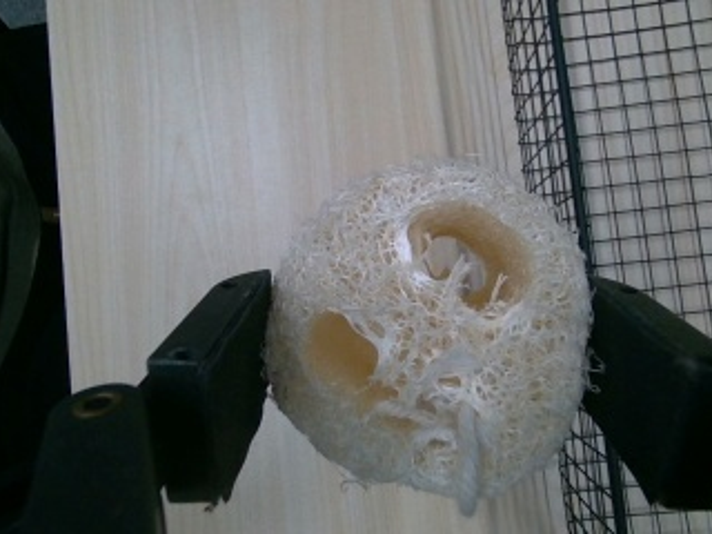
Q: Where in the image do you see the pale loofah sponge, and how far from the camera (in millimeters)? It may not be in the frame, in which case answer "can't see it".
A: (x=426, y=334), 78 mm
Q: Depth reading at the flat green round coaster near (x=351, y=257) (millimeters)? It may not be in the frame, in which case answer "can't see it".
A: can't see it
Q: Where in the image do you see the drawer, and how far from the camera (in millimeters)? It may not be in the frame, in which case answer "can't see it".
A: can't see it
